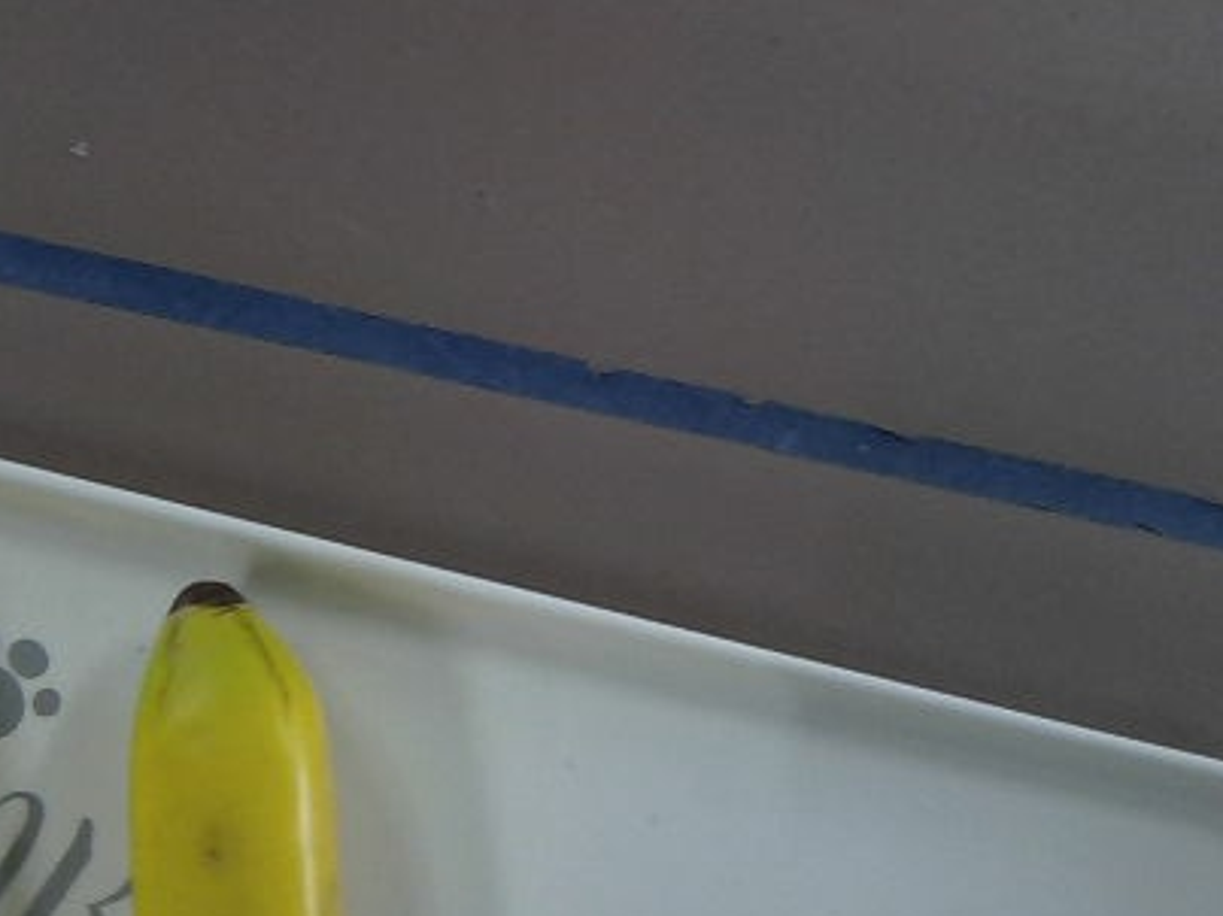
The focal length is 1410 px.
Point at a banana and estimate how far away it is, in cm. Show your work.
Pixel: (235, 832)
Edge pixels: (131, 860), (334, 852)
Apparent size = sqrt((334 - 131)^2 + (860 - 852)^2) = 203 px
Real size: about 3.3 cm
Distance = focal length * real size / apparent size = 1410 * 3.3 / 203 = 22.9 cm
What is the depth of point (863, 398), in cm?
28.9
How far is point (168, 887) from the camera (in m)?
0.224
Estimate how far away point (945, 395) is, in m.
0.291
